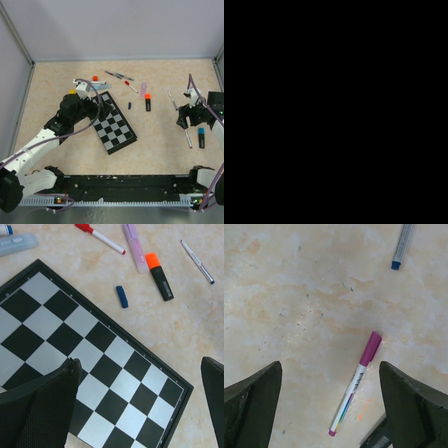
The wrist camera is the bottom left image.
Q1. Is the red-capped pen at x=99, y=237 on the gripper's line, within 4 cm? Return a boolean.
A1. false

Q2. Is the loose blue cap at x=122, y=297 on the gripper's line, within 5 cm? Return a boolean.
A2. false

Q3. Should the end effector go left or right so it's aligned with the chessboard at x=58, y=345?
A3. left

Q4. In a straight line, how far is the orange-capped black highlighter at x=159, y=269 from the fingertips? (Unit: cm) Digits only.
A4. 30.9

